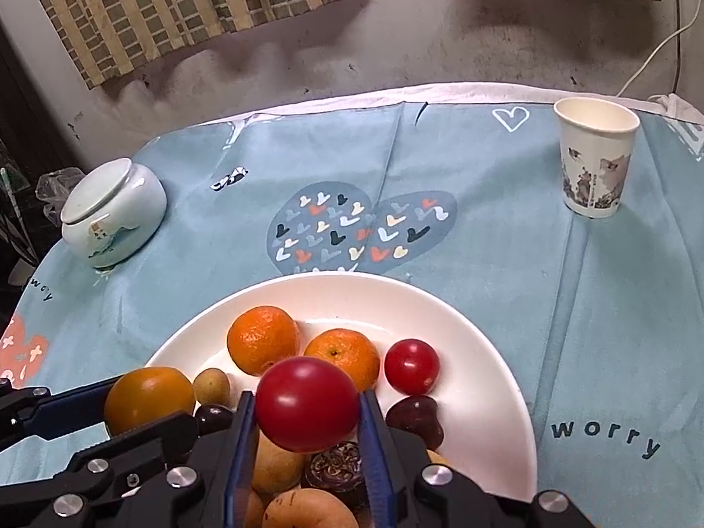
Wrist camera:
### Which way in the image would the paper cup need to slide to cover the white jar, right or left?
left

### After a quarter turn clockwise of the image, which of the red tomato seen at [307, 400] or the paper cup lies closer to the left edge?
the red tomato

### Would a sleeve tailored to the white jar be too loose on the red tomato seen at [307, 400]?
yes

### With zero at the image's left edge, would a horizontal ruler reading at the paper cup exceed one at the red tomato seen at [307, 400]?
yes

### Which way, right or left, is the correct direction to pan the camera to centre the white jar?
left

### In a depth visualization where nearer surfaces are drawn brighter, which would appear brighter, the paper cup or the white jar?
the paper cup

